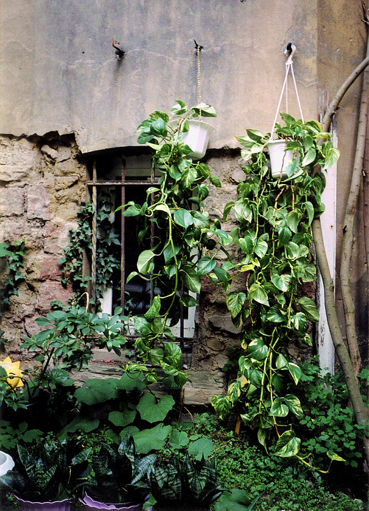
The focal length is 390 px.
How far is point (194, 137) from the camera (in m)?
2.43
